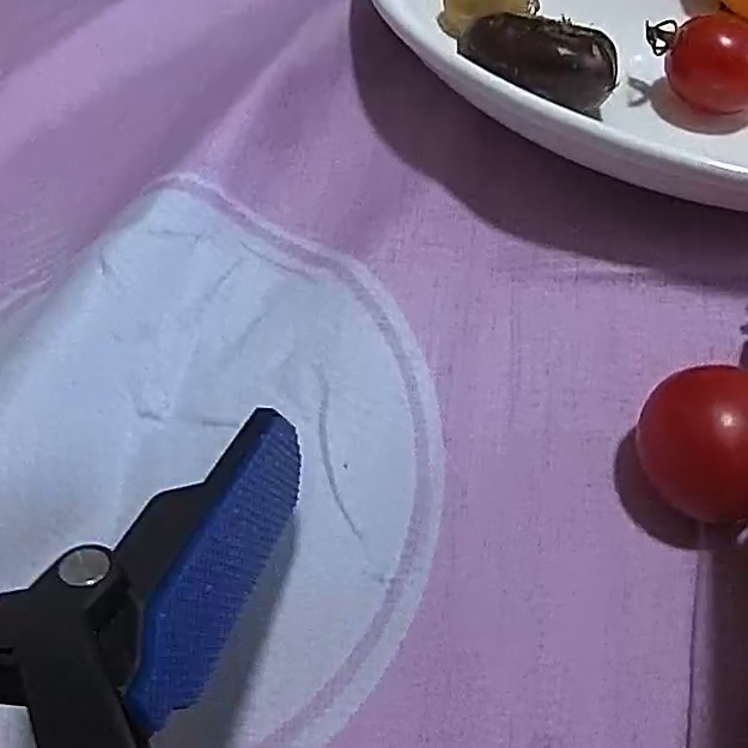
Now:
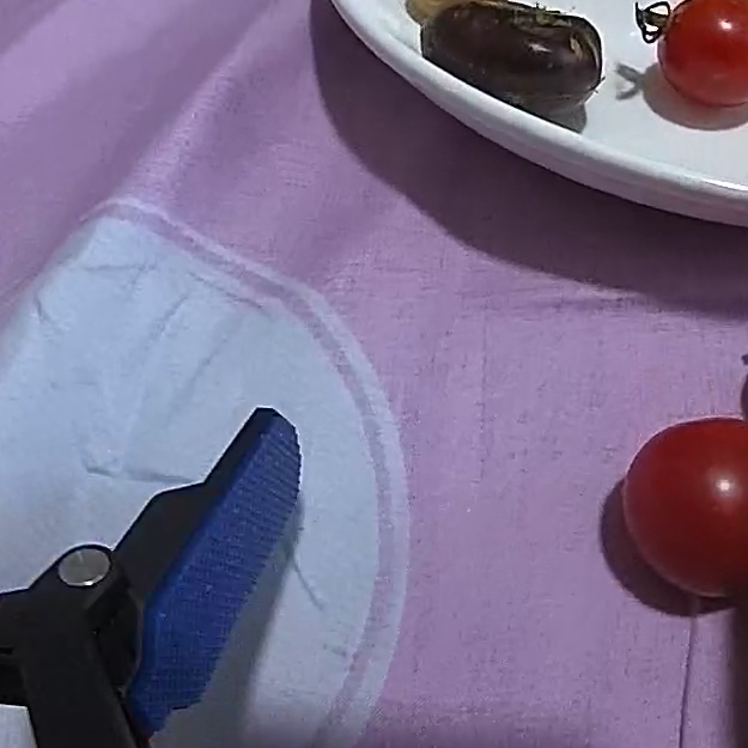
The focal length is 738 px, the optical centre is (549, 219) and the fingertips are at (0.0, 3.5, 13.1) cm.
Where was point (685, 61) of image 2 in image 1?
[689, 72]
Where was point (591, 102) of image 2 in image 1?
[606, 105]
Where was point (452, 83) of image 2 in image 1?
[489, 78]
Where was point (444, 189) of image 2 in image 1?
[474, 178]
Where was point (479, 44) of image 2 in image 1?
[511, 49]
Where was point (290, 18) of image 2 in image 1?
[331, 26]
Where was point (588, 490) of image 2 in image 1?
[604, 434]
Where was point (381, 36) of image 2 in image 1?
[422, 37]
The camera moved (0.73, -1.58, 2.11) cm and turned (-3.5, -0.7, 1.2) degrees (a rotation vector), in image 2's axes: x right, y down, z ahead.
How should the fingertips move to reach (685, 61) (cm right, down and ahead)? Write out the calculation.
Match in image 1: (689, 72)
Lens distortion: small
With the camera's turn undone = (689, 72) rotated by (3.5, 0.7, -1.2) degrees = (697, 21)
Shift in y = 21 - 61 = -40 px
Pixels from centre = 21 - 219 = -198 px
Depth = (focal length · move down - pixels from centre · move ahead) / shift = (738 · (-1.58) - (-198) · 2.11) / (-40) = (-1166.04 - (-417.78)) / (-40) = -748.26 / (-40) = 18.7 cm
Right of the camera ≈ 3.6 cm
Down from the camera ≈ -4.1 cm
Offset = (right, down, depth) - fingertips = (3.6, -4.1, 18.7) - (0.0, 3.5, 13.1) = (3.6, -7.6, 5.6) cm
Would closing now pinch that exact spot? no
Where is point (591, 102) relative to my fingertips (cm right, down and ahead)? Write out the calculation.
Match in image 1: (606, 105)
Lens distortion: small
With the camera's turn undone = (606, 105) rotated by (3.5, 0.7, -1.2) degrees = (613, 57)
Shift in y = 57 - 102 = -45 px
Pixels from centre = 57 - 219 = -162 px
Depth = (focal length · move down - pixels from centre · move ahead) / shift = (738 · (-1.58) - (-162) · 2.11) / (-45) = (-1166.04 - (-341.82)) / (-45) = -824.22 / (-45) = 18.3 cm
Right of the camera = (x - centre x) · depth / focal length = (591 - 549) · 18.3 / 738 = 1.0 cm
Down from the camera = (y - centre y) · depth / focal length = (102 - 219) · 18.3 / 738 = -2.9 cm
Offset = (right, down, depth) - fingertips = (1.0, -2.9, 18.3) - (0.0, 3.5, 13.1) = (1.0, -6.4, 5.2) cm
Would closing now pinch that exact spot? no
